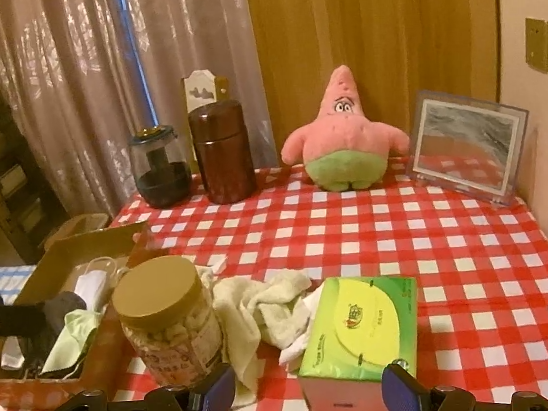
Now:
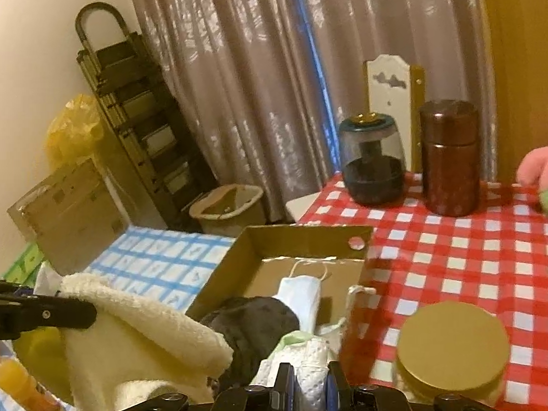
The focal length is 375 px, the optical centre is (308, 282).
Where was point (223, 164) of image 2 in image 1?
[71, 196]
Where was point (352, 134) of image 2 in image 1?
[139, 147]
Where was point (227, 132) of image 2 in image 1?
[71, 164]
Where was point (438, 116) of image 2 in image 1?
[204, 117]
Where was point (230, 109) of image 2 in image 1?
[72, 141]
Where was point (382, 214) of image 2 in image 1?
[170, 213]
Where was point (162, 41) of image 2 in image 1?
[10, 81]
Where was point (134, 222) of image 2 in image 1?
out of view
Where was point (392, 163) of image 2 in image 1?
[175, 166]
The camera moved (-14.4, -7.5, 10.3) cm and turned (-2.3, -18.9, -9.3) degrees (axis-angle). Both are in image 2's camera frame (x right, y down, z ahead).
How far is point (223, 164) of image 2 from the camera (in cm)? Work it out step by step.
In image 1: (71, 196)
Lens distortion: too large to triangulate
Depth ~ 221.7 cm
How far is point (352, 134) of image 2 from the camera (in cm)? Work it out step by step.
In image 1: (139, 147)
Lens distortion: too large to triangulate
Depth ~ 63.1 cm
